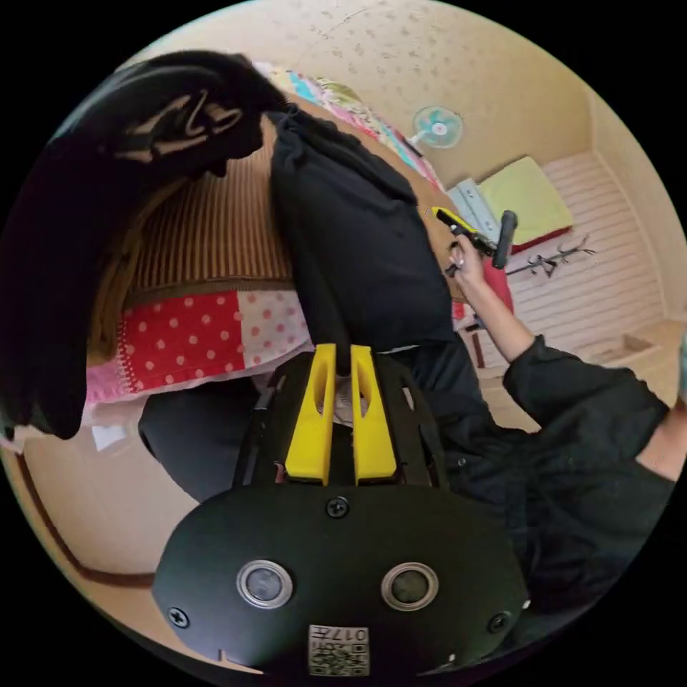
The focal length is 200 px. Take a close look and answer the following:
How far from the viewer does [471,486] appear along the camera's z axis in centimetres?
24.8

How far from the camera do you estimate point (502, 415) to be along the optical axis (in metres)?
1.151

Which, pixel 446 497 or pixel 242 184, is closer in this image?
pixel 446 497

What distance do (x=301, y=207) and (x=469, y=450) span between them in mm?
478

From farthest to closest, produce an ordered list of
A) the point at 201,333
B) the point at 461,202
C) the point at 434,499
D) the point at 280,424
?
the point at 461,202 > the point at 201,333 > the point at 280,424 > the point at 434,499

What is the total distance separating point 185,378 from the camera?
16.0cm

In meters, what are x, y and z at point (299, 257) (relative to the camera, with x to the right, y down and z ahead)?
(-0.050, -0.099, 0.199)

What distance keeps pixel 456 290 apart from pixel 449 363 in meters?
0.235

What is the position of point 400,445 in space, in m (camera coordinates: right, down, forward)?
(0.020, 0.035, 0.068)

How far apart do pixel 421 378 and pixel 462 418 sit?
0.689ft

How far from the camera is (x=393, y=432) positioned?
0.073 metres

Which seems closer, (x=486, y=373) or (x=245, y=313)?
(x=245, y=313)

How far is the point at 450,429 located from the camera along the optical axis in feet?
1.321

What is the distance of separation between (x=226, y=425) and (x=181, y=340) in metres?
0.106

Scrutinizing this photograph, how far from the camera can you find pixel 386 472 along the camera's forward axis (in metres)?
0.060

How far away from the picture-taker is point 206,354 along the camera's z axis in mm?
167

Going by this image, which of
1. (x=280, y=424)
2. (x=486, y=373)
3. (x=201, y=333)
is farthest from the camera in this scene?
(x=486, y=373)

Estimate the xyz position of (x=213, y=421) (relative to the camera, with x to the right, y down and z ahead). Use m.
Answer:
(-0.149, 0.080, 0.190)

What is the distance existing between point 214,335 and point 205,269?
6.6 cm

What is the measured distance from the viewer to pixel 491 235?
1.688 meters

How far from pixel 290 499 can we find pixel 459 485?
1.134 feet

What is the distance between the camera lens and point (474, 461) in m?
0.286

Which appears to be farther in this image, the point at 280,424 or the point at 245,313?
the point at 245,313
